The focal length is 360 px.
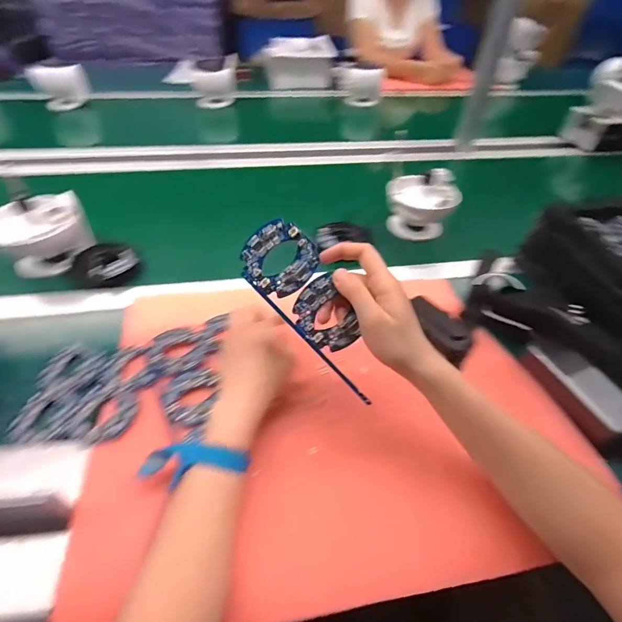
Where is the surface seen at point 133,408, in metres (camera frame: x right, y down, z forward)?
(-0.192, 0.106, 0.395)

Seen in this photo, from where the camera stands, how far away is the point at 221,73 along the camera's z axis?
3.494 feet

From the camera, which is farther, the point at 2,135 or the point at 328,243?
the point at 2,135

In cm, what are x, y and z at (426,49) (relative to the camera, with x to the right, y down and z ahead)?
(50.7, -114.9, 159.9)

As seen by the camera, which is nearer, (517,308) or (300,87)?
(517,308)

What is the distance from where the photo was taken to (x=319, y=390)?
0.43m

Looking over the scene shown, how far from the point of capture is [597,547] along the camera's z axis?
278 mm

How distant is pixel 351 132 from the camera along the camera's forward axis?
1399 millimetres

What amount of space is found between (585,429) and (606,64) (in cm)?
177.7

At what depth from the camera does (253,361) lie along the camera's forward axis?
37.8 centimetres

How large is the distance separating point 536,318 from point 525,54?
1.29m

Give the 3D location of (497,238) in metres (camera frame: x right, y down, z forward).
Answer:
(0.589, -0.229, 1.151)

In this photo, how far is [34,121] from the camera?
132.2cm

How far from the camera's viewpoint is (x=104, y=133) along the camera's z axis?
1177 mm

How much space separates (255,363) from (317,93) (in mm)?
1196

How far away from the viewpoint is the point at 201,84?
3.552 feet

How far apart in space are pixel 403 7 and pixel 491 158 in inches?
35.30

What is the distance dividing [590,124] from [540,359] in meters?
0.91

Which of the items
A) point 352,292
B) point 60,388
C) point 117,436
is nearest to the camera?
point 352,292

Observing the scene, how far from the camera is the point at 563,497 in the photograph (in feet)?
0.96

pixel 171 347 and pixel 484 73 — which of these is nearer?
pixel 171 347

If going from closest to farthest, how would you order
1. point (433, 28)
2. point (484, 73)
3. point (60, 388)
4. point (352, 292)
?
point (352, 292) < point (60, 388) < point (484, 73) < point (433, 28)

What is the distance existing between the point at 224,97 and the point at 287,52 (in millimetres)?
417
